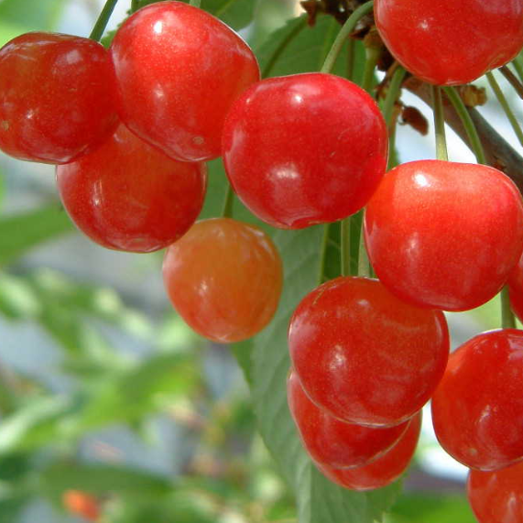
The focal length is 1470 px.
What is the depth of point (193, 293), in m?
0.234
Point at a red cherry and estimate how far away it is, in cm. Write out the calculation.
Position in the image: (304, 149)
Opposite edges: (225, 159), (386, 137)
Span in the image = √((386 - 225)² + (159 - 137)²) = 162 px
Actual span ≈ 2.2 cm
Depth = focal length × actual span / span in the image = 1470 × 2.2 / 162 = 20.0 cm
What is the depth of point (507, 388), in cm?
20.9
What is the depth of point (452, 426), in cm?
21.3
